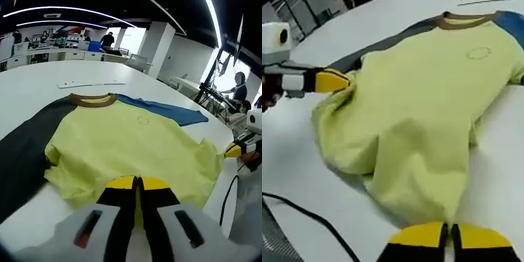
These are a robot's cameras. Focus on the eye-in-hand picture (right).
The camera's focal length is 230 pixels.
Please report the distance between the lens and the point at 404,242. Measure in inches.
3.5
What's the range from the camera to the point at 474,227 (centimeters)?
9.6
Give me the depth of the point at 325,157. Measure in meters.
0.261
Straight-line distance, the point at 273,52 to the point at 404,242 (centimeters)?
31.1
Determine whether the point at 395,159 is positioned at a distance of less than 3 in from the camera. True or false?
False.
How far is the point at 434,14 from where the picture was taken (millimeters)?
483
